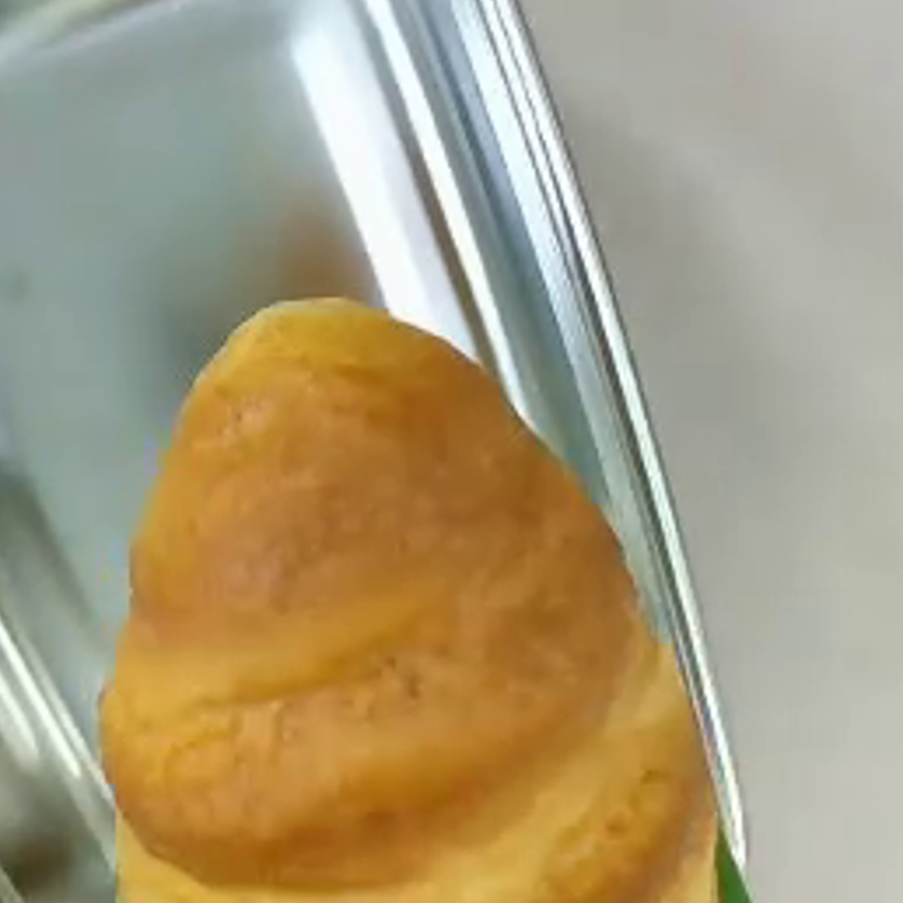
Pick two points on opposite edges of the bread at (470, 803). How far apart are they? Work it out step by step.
Actual span ~ 5.0 cm
Edges: (120, 803), (712, 803)
Span in pixels = 712 - 120 = 592 px
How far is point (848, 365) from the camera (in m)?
0.21
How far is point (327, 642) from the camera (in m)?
0.09
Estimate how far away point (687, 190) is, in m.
0.20
